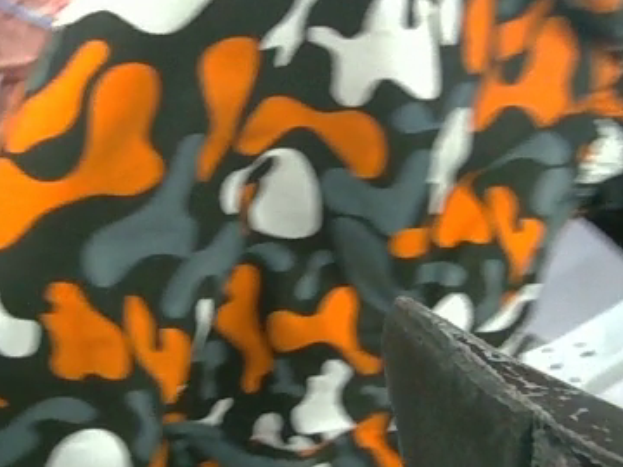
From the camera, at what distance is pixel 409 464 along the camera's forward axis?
13.3 centimetres

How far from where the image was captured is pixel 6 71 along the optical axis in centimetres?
54.7

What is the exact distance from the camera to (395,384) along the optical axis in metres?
0.14

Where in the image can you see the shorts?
(250, 196)

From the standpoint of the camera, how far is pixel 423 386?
12.5 cm

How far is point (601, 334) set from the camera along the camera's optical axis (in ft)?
2.27

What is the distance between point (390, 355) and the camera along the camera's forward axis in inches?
5.80

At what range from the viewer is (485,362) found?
11.1cm

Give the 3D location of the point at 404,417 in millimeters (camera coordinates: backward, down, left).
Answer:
(-136, 32, -16)

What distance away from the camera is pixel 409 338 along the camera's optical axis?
0.432 ft
